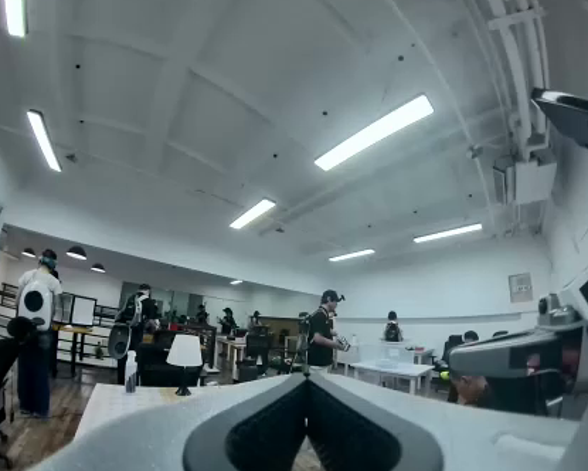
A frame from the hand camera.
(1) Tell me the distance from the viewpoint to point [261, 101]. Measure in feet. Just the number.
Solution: 8.3
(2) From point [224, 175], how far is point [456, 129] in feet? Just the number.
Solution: 11.9
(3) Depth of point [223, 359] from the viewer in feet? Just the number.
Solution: 17.3
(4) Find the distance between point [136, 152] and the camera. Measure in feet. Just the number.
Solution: 10.8
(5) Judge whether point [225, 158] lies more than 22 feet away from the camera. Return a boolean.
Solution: false
